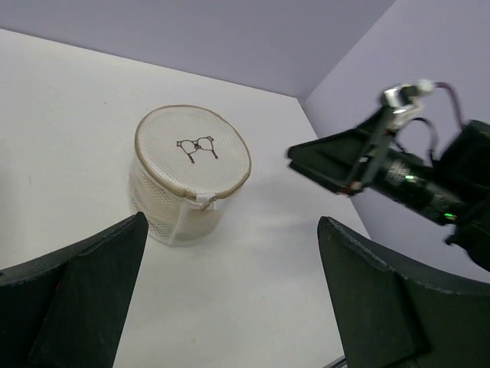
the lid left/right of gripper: left
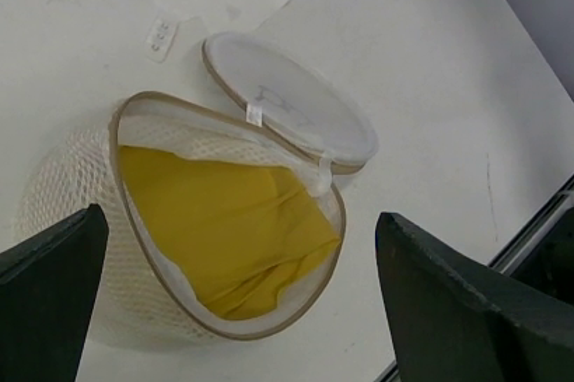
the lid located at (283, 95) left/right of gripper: right
